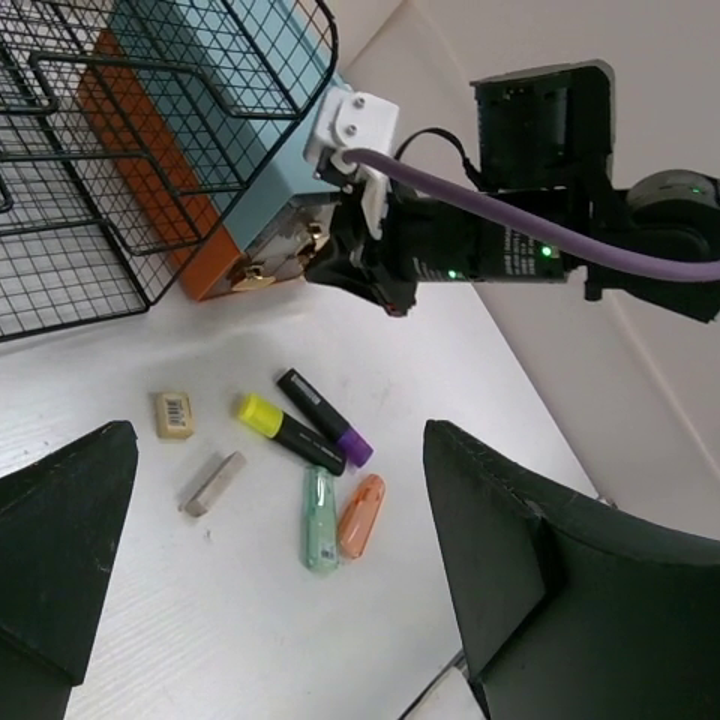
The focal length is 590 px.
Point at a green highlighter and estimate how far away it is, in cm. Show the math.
Location: (318, 483)
Edges: (321, 468), (321, 573)
Apparent span = 573 − 468 = 105 px
True span ≈ 8.5 cm
Distance = focal length × true span / apparent span = 590 × 8.5 / 105 = 47.8 cm
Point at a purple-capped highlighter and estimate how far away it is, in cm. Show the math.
Location: (329, 420)
Edges: (282, 375), (366, 459)
Apparent span = √((366 − 282)² + (459 − 375)²) = 119 px
True span ≈ 10.5 cm
Distance = focal length × true span / apparent span = 590 × 10.5 / 119 = 52.1 cm
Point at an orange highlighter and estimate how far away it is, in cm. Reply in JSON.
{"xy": [356, 525], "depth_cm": 47.9}
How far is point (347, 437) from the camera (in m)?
0.516
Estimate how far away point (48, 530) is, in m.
0.098
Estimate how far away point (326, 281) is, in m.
0.476
